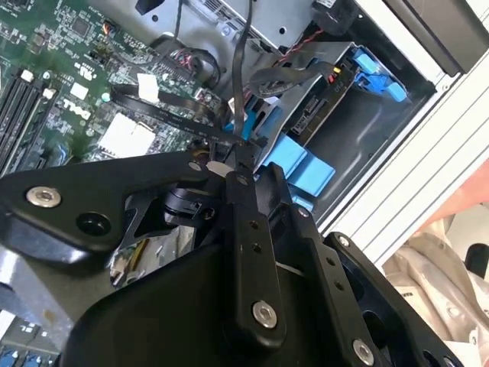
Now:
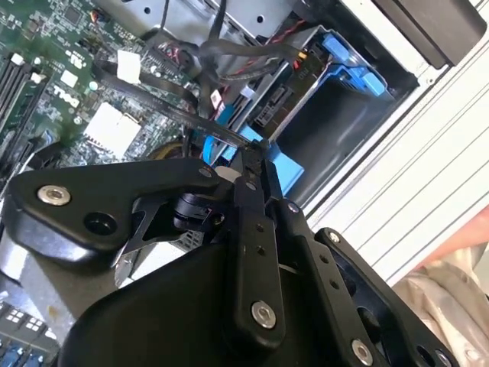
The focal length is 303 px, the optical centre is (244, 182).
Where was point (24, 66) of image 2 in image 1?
[33, 82]
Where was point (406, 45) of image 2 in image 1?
[427, 58]
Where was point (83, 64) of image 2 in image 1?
[93, 76]
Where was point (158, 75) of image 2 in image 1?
[171, 83]
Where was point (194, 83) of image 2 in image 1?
[206, 88]
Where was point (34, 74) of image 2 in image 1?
[45, 90]
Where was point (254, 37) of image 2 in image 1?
[276, 47]
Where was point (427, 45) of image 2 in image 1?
[444, 57]
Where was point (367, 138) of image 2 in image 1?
[389, 138]
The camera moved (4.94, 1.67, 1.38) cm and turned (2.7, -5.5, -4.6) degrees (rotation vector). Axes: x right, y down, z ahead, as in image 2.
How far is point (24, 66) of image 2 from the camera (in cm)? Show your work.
Same point in image 1: (33, 82)
Lens distortion: small
With the camera's turn undone = (33, 82) rotated by (-2.7, 5.5, 4.6) degrees = (84, 89)
Disparity in x = 84 - 24 = 60 px
Pixels from centre = 84 - 244 = -160 px
Depth = (focal length × move right - pixels from centre × move ahead) / disparity = (303 × 4.94 - (-160) × 1.38) / 60 = (1496.82 - (-220.8)) / 60 = 1717.62 / 60 = 28.6 cm
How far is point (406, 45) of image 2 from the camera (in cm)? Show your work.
Same point in image 1: (427, 58)
Lens distortion: small
With the camera's turn undone = (427, 58) rotated by (-2.7, 5.5, 4.6) degrees = (475, 84)
Disparity in x = 475 - 406 = 69 px
Pixels from centre = 475 - 244 = 231 px
Depth = (focal length × move right - pixels from centre × move ahead) / disparity = (303 × 4.94 - 231 × 1.38) / 69 = (1496.82 - 318.78) / 69 = 1178.04 / 69 = 17.1 cm
